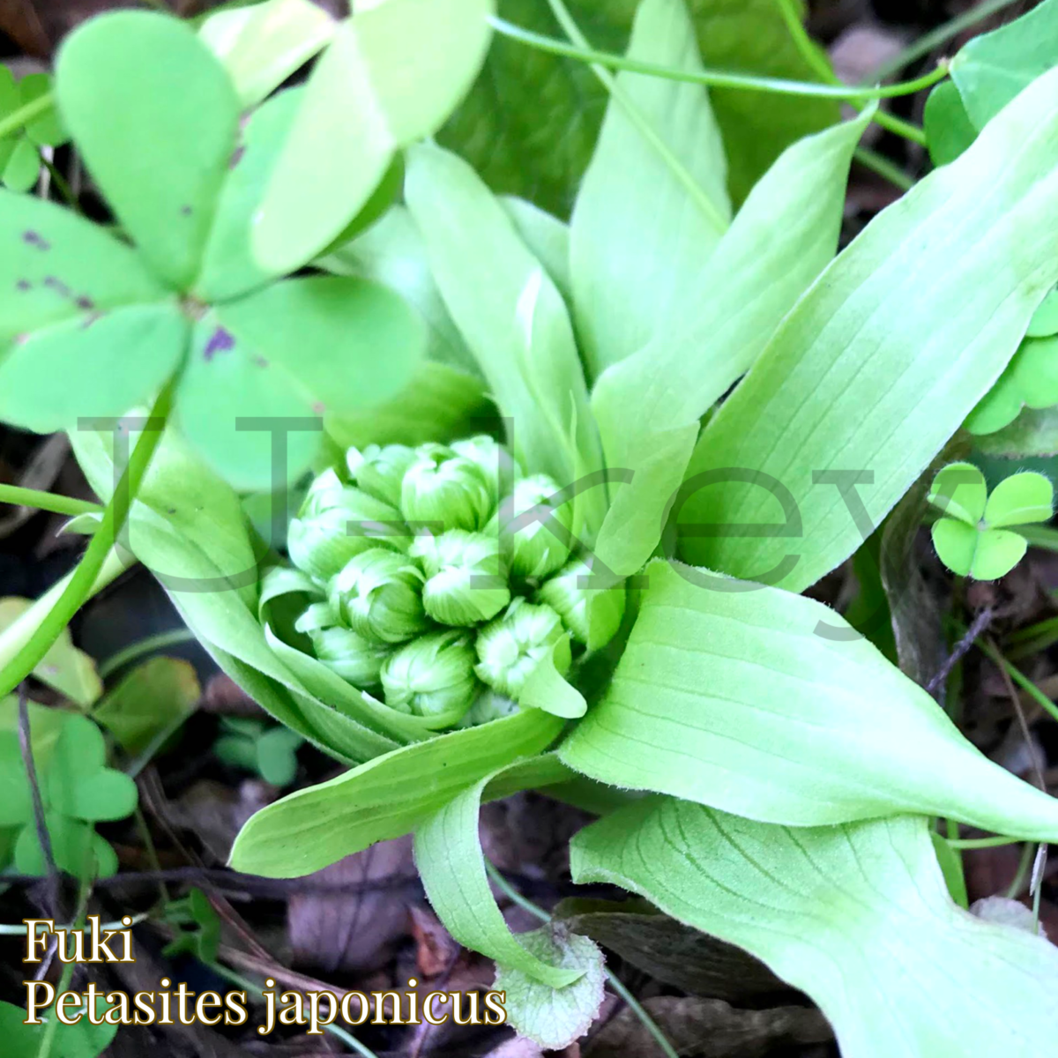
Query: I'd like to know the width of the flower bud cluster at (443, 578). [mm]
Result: 31
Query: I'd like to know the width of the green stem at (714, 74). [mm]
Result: 1
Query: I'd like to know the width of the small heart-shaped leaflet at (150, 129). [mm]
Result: 12
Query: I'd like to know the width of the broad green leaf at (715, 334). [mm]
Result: 17
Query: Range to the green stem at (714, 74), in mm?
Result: 144
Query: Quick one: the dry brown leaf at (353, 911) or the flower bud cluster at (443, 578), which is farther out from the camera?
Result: dry brown leaf
